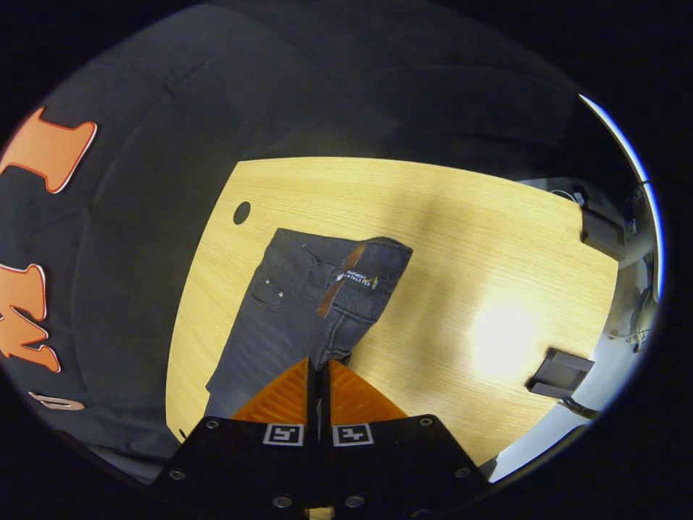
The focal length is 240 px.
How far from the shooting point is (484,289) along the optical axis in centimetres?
21.7

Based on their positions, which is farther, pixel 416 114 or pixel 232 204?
pixel 416 114

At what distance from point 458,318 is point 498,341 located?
5.7 centimetres

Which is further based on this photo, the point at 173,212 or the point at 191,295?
the point at 191,295

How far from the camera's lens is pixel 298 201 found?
36.9 centimetres

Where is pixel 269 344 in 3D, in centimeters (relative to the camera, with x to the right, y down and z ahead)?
(-11.0, 14.1, 30.7)

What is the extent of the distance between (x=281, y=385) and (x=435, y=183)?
0.29m

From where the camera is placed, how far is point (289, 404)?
0.08 meters

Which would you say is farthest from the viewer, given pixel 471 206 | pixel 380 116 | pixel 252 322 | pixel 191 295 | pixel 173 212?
pixel 380 116

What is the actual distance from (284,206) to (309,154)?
1.170ft

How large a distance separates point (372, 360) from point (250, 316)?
0.694 ft

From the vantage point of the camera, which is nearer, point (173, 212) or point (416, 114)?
point (173, 212)

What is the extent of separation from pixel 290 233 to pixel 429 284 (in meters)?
0.22

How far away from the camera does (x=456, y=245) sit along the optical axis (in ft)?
0.80

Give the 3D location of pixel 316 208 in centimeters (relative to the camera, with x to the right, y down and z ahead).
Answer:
(-4.5, -9.0, 34.7)

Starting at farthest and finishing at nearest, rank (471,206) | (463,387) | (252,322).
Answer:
(252,322) → (471,206) → (463,387)

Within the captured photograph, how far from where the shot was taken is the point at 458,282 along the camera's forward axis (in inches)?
9.13

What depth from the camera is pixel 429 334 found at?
229mm

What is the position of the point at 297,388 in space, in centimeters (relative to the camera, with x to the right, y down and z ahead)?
(-2.2, 7.3, 9.9)

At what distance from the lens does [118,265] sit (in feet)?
0.98

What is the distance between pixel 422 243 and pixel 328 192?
17.3 cm

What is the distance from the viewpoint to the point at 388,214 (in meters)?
0.29

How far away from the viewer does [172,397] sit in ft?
1.46
